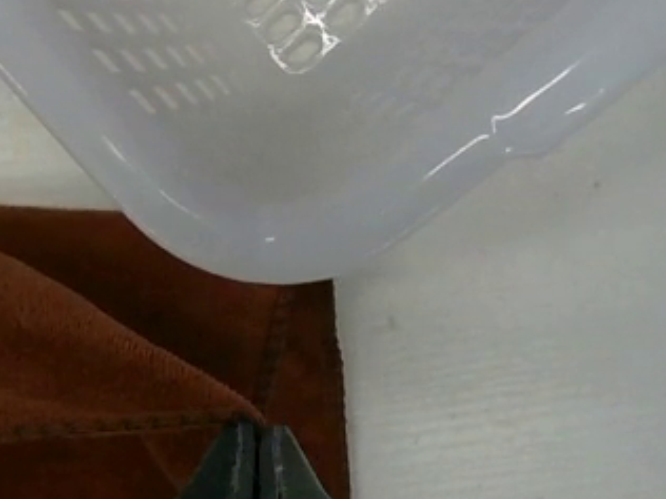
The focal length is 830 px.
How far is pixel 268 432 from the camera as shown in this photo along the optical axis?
138 millimetres

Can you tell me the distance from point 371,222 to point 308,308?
99 millimetres

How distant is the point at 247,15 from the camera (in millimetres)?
252

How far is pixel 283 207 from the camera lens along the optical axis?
15.5 centimetres

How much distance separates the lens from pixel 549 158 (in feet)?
0.85

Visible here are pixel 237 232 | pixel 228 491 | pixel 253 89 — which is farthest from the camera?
pixel 253 89

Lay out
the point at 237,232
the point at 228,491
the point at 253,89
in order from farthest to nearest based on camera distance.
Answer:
the point at 253,89 → the point at 237,232 → the point at 228,491

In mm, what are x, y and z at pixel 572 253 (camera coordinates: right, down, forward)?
(73, 2, 261)

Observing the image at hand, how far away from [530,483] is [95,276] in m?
0.15

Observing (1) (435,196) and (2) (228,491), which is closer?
(2) (228,491)

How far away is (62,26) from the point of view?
156 millimetres

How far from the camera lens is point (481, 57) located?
0.17 metres

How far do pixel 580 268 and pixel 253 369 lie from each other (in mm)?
105

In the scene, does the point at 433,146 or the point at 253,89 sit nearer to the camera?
the point at 433,146

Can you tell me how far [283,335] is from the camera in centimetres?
24.8

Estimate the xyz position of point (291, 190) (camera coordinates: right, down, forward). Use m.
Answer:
(-0.008, -0.011, 0.160)

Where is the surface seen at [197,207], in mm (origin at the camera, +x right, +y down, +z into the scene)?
(-25, -7, 151)

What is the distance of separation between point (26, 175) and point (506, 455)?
17.6cm

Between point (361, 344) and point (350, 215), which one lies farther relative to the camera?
point (361, 344)

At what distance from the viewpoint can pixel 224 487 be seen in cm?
10.7

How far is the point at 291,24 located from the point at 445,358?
4.40 inches

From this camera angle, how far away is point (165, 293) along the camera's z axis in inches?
9.81
